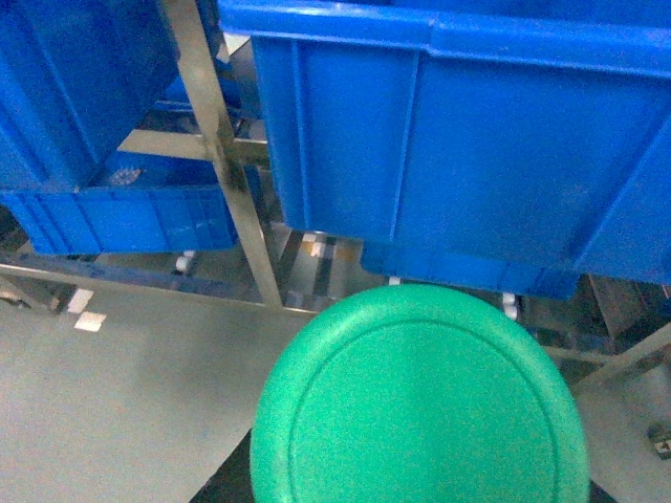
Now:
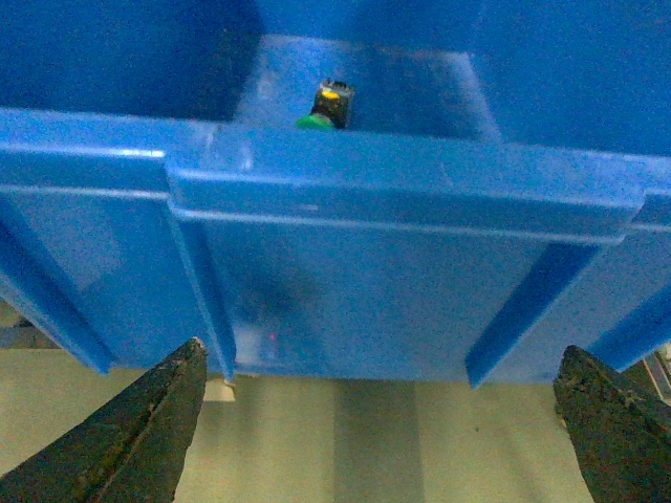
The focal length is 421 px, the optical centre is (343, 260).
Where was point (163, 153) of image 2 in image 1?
[426, 26]
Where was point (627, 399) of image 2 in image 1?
on the gripper
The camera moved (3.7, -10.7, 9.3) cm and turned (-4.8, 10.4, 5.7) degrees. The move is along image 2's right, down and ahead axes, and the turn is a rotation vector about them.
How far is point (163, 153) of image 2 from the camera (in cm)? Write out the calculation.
Match in image 1: (426, 26)
Lens distortion: small
With the camera's turn undone = (426, 26) rotated by (4.8, -10.4, -5.7) degrees = (325, -22)
Parallax in y = -22 - 153 = -175 px
Pixels from centre = -22 - 260 = -282 px
Depth = (focal length * move down - pixels from centre * move ahead) / parallax = (421 * (-10.7) - (-282) * 9.3) / (-175) = (-4504.7 - (-2622.6)) / (-175) = -1882.1 / (-175) = 10.8 cm
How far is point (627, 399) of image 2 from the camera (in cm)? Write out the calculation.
Match in image 1: it moves with the camera, so can't triangulate
Depth by eye ≈ 7.8 cm
